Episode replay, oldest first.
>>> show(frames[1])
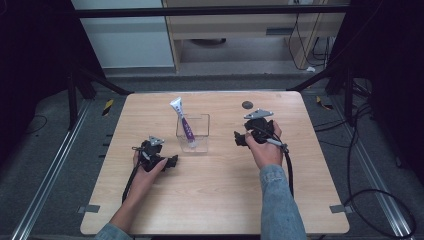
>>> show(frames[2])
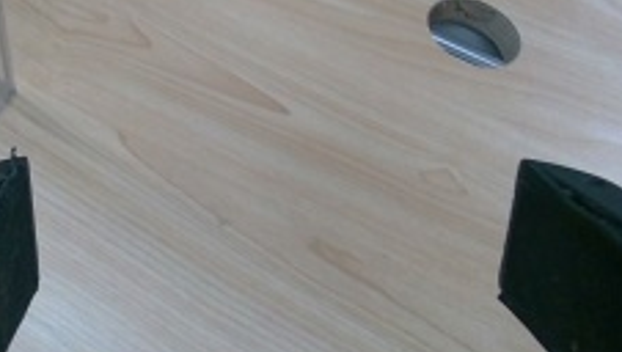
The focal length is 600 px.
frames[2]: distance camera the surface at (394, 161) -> I'd estimate 10.8 inches.
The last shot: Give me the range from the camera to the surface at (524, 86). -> The camera is 12.4 inches from the surface at (524, 86).
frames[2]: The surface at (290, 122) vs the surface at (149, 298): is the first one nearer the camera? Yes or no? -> no
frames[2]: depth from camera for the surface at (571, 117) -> Roughly 12.3 inches from the viewpoint.
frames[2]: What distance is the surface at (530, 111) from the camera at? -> Maybe 12.1 inches.
